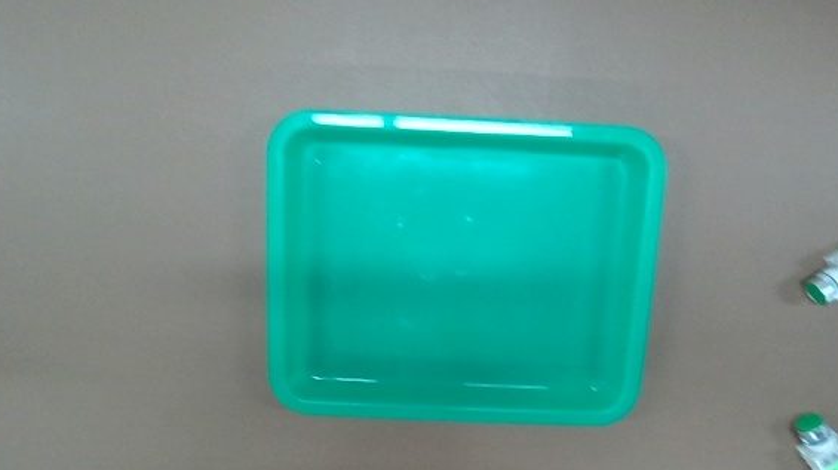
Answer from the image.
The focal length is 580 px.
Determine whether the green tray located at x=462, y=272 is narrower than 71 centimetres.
Yes

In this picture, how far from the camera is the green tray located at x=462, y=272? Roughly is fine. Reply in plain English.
The green tray located at x=462, y=272 appears at a camera distance of 52 centimetres.

